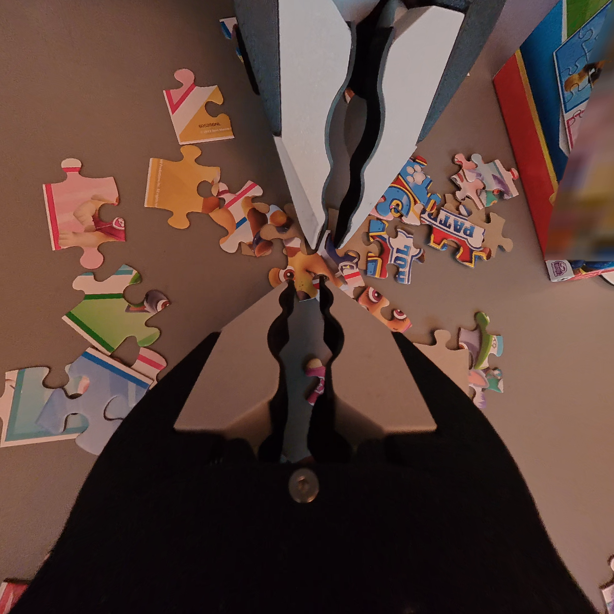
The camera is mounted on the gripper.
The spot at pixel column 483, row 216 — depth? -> 19.3 centimetres
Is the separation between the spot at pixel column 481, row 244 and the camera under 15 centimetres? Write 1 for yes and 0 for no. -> 0
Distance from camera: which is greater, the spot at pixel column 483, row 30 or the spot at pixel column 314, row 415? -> the spot at pixel column 314, row 415
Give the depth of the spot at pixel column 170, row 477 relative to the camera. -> 5.4 centimetres
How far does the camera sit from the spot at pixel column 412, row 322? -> 16.8 centimetres
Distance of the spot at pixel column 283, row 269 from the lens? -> 15.6 centimetres
